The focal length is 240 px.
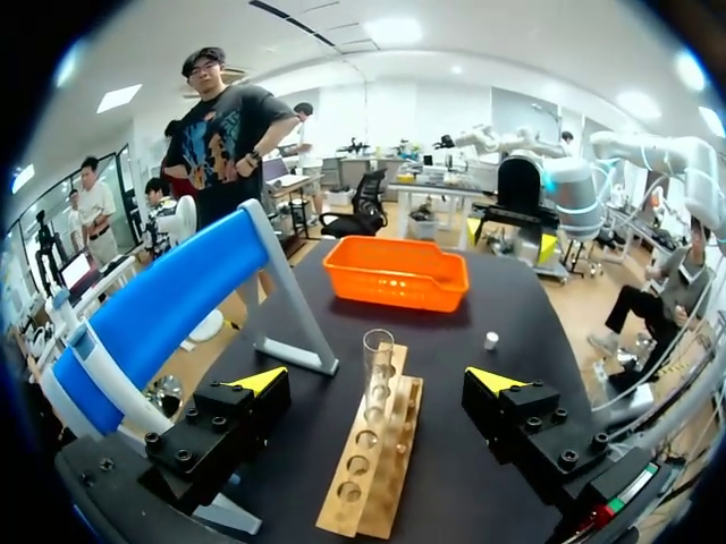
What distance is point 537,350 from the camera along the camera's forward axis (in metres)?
0.378

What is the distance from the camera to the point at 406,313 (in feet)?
1.596

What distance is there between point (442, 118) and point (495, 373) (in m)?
5.090

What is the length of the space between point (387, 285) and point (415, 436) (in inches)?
11.17

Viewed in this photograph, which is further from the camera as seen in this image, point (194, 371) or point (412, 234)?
point (412, 234)

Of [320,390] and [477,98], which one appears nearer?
[320,390]

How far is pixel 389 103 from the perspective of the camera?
3.931 meters

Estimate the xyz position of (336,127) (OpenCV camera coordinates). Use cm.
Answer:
(-82.5, -341.1, 442.6)

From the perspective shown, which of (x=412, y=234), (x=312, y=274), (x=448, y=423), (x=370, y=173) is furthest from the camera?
(x=412, y=234)

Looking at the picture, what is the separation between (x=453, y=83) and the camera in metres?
3.383

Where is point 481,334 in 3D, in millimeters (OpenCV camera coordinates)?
(208, 100, 427)

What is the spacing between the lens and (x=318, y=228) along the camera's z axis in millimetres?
2907

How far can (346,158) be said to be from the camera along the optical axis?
3765 millimetres

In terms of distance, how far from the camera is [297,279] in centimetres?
59.2

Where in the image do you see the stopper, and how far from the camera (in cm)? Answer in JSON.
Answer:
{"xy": [489, 341], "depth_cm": 38.7}

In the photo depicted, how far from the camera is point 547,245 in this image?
229 millimetres

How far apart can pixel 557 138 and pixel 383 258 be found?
562.5 centimetres

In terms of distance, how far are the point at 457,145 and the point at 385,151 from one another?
104.64 inches
